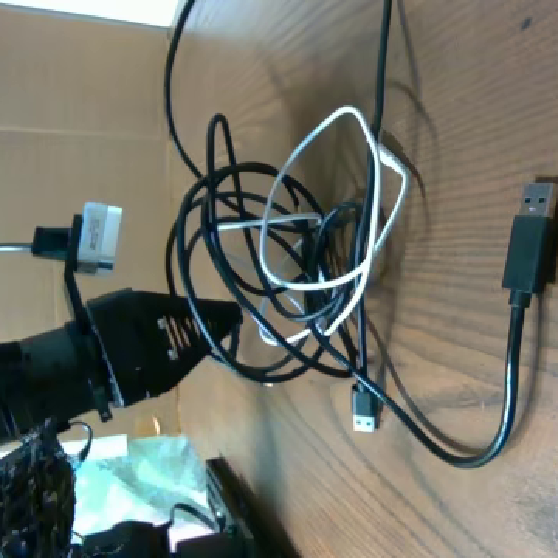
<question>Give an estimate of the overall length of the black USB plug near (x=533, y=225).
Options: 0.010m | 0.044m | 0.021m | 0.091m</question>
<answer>0.044m</answer>
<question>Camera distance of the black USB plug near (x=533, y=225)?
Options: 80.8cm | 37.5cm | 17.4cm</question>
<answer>17.4cm</answer>
